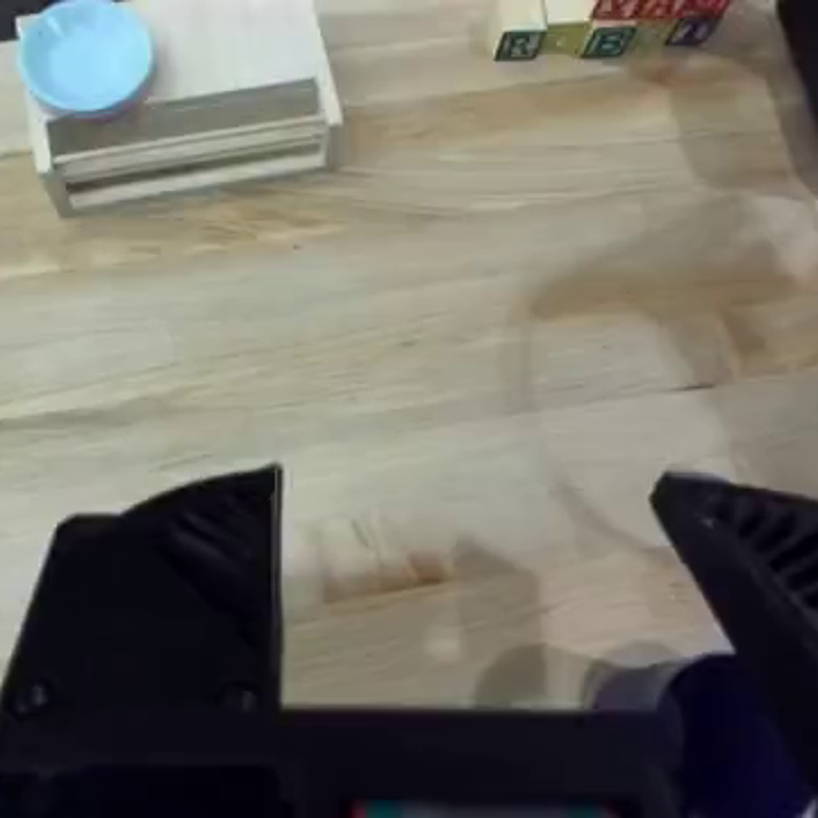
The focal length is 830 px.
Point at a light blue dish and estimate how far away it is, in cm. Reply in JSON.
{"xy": [82, 55], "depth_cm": 49.2}
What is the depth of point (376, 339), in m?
0.515
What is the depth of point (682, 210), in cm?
54.4
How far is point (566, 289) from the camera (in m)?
0.527
